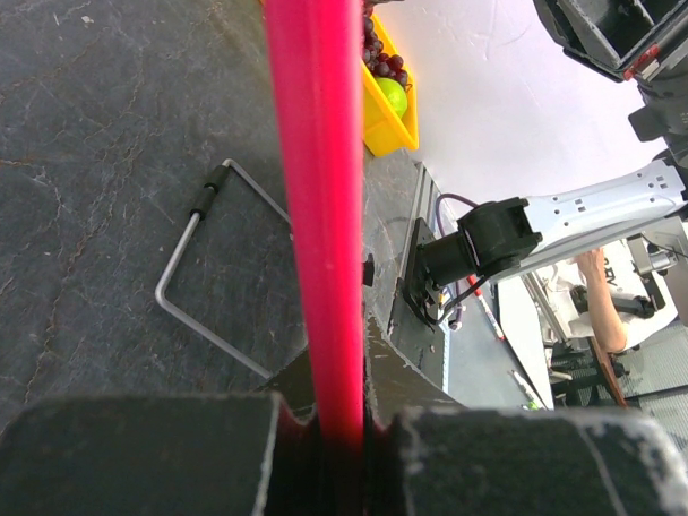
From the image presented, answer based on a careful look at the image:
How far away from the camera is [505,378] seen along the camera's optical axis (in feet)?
2.509

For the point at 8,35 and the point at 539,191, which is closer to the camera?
the point at 8,35

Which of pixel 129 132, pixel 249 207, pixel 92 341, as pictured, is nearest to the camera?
pixel 92 341

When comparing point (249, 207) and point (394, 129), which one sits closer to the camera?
point (249, 207)

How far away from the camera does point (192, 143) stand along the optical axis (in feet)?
1.036

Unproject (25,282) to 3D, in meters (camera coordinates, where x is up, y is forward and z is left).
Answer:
(-0.010, 0.191, 0.136)

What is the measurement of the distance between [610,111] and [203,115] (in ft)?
2.333

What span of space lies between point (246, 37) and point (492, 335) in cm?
63.5

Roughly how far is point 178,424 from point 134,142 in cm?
27.7

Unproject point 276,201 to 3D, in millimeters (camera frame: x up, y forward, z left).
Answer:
(47, 376, 57)

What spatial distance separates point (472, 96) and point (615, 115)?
245 mm

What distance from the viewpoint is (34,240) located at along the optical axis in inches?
7.89

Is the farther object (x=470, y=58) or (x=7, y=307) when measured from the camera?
(x=470, y=58)

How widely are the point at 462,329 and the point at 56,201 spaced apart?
1.858 feet

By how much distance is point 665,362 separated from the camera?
12.854 feet

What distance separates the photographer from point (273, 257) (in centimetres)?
34.3

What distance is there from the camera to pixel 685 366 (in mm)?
3721

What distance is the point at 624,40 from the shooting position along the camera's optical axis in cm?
22.4

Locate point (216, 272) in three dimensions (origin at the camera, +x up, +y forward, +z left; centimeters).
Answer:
(-0.9, 28.7, 8.2)

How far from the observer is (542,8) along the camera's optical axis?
23.5 cm

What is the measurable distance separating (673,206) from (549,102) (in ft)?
1.055

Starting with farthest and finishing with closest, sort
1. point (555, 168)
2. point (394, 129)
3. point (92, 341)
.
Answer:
1. point (555, 168)
2. point (394, 129)
3. point (92, 341)

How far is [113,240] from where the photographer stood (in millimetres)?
234
